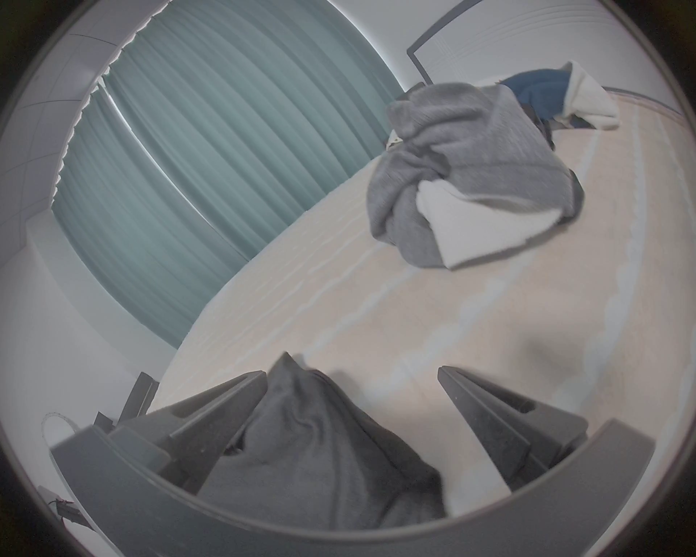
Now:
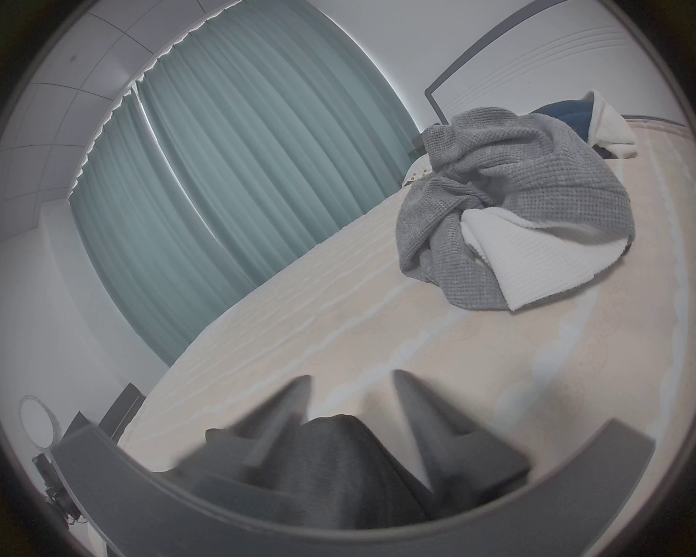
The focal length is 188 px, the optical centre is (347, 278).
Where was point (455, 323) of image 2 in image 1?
[407, 278]
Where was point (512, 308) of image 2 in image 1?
[447, 266]
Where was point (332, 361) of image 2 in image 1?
[317, 315]
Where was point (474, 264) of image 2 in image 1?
[422, 230]
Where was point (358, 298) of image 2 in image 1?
[338, 262]
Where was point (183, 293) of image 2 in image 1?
[180, 277]
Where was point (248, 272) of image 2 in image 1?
[240, 247]
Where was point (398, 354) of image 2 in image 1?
[364, 305]
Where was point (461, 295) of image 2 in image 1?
[412, 256]
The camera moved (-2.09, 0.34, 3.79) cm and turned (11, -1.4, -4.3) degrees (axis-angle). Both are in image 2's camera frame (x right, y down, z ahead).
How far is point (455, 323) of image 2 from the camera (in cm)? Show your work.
In image 1: (407, 278)
Lens distortion: too large to triangulate
Estimated depth ≈ 12.1 cm
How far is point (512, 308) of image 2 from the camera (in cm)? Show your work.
In image 1: (447, 266)
Lens distortion: too large to triangulate
Estimated depth ≈ 8.8 cm
